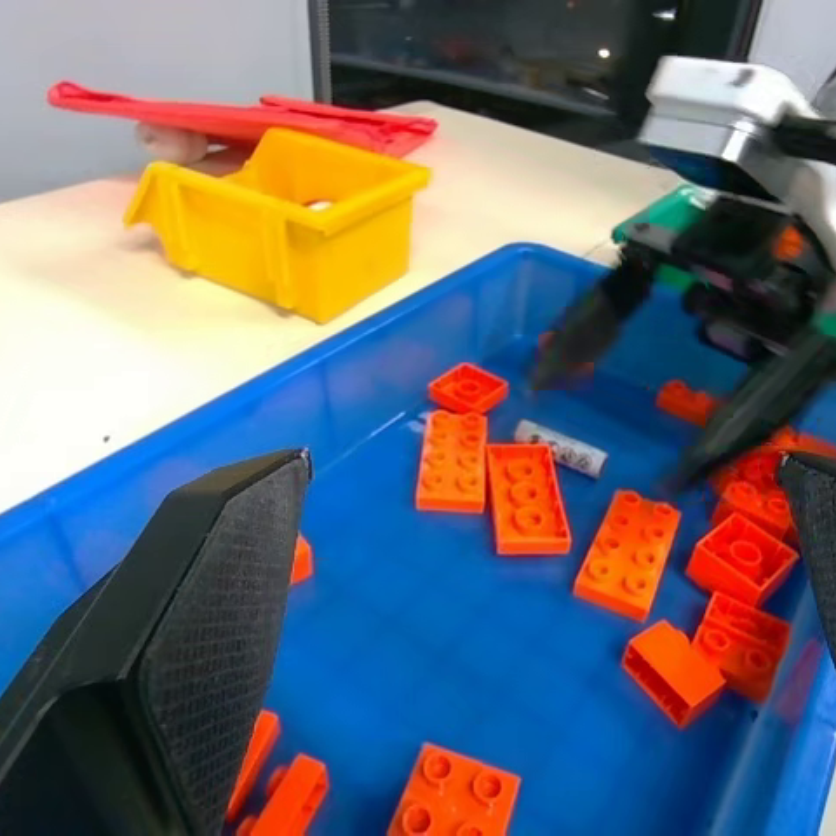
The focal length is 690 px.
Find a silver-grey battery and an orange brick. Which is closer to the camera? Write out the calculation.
Silver-grey battery: at (573, 453), depth ~ 32.6 cm
Orange brick: at (627, 558), depth ~ 28.2 cm
Comparison: 28.2 < 32.6
Closer: orange brick
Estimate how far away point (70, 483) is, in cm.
22.1
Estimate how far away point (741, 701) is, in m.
0.244
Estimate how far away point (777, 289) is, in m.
0.251
